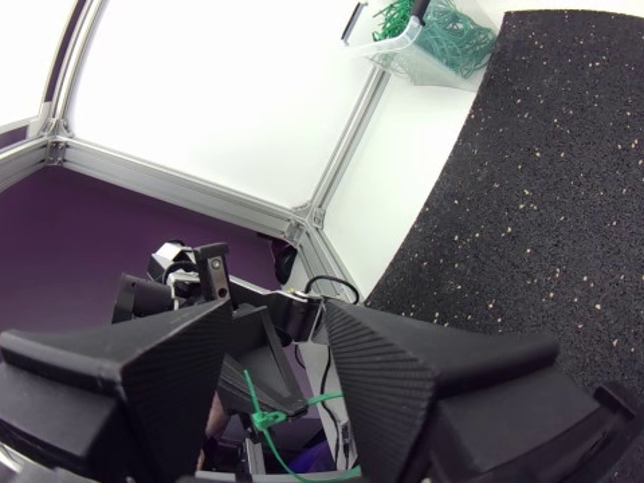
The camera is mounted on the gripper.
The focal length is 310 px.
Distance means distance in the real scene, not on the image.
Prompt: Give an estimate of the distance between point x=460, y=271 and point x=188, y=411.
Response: 14.5 in

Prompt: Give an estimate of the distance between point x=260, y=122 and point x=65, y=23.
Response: 23.0 in

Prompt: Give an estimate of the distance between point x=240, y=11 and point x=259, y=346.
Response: 29.0 in

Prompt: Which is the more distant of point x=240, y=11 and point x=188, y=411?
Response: Point x=240, y=11

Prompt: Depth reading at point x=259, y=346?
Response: 7.5 in

